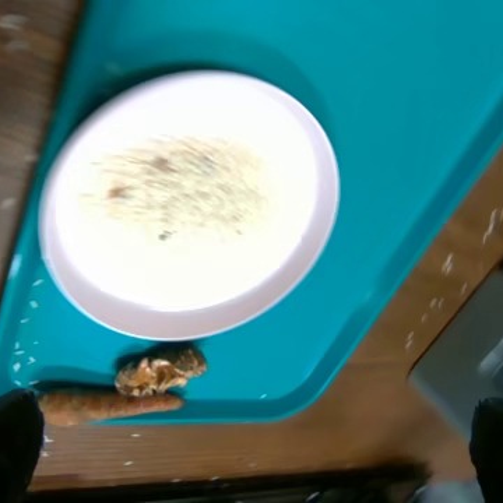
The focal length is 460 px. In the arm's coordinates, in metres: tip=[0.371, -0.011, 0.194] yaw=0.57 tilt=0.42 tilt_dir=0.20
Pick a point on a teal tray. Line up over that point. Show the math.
Teal tray: at (417, 74)
Spot straight below the gripper: (118, 125)
Gap right in the image ~ 0.199 m
Gap up in the image ~ 0.008 m
Image right, in the arm's axes = (cos(yaw), sin(yaw)) = (cos(0.57), sin(0.57)) = (0.842, 0.540)
Image up, in the arm's axes = (-sin(yaw), cos(yaw)) = (-0.540, 0.842)
Move = gap right * image right + gap up * image up = 0.199 * (0.842, 0.540) + 0.008 * (-0.540, 0.842) = (0.163, 0.114) m
Goal = tip + move = (0.371, -0.011) + (0.163, 0.114) = (0.534, 0.103) m
Distance to move = sqrt(0.163**2 + 0.114**2) = 0.199 m
Lined up before moving (within 0.02 m)? 0.199 >= 0.02, so no
